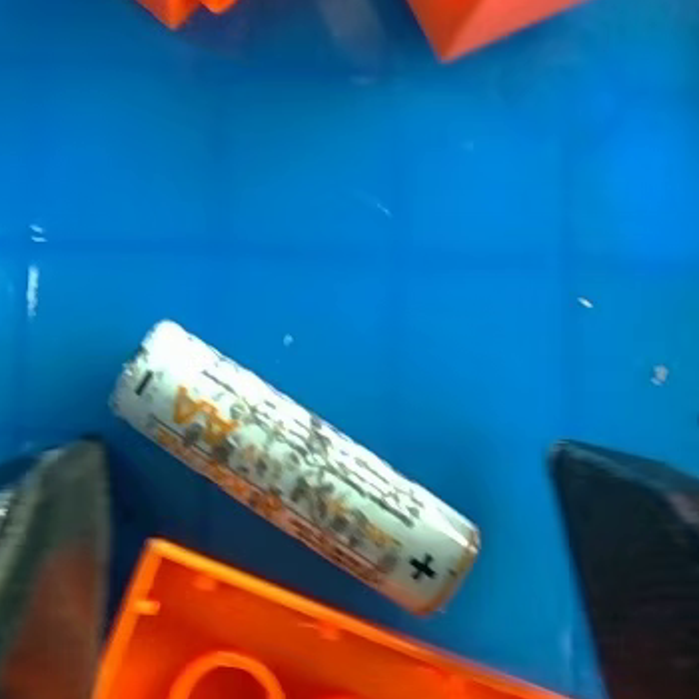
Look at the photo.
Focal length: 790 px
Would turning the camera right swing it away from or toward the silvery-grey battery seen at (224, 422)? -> away from
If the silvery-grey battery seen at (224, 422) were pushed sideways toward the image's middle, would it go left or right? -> right
